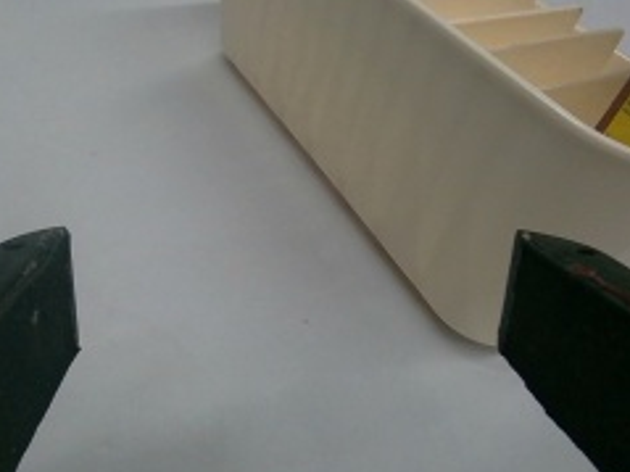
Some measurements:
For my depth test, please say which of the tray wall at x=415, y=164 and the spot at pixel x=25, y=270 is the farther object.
The tray wall at x=415, y=164
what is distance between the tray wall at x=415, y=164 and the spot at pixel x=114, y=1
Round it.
10in
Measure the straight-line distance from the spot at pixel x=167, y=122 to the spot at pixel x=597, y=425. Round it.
10in
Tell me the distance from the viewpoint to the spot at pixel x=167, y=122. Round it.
12in
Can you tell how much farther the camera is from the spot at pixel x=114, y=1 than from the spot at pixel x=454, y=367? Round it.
6in
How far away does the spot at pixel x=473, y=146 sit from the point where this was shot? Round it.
8in
